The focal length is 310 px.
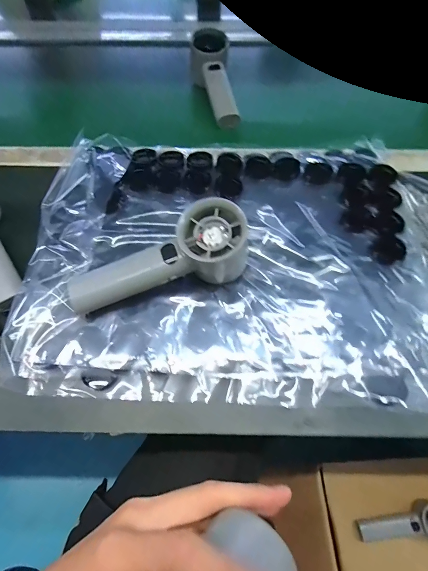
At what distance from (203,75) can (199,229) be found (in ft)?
1.084

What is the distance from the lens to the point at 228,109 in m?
0.427

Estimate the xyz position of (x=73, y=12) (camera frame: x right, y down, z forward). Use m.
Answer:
(-0.351, -0.679, 0.766)

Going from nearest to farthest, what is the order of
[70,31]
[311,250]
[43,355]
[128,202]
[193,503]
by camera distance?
[193,503] < [43,355] < [311,250] < [128,202] < [70,31]

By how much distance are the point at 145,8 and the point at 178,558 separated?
4.643 feet

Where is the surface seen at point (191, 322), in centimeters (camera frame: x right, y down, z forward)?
(-2.1, 3.3, 27.3)

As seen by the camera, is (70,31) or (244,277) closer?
(244,277)

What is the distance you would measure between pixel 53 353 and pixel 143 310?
0.084m

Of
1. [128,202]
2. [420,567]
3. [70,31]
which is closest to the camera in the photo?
[128,202]

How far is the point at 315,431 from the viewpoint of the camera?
10.24 inches

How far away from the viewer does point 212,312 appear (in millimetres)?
278

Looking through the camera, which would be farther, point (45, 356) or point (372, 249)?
point (372, 249)

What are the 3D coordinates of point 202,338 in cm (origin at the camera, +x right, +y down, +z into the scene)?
(-1.1, 4.7, 27.1)

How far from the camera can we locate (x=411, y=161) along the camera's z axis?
40.6 cm

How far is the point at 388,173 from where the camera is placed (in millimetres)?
344

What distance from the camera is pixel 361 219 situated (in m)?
0.318

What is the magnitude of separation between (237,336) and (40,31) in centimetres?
91.2

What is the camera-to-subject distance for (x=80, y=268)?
0.280 metres

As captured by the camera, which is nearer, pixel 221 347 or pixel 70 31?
pixel 221 347

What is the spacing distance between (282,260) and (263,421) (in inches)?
5.65

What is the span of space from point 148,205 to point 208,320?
14.9 cm

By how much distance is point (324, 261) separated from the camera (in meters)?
0.284

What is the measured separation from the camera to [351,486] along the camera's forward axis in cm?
62.2
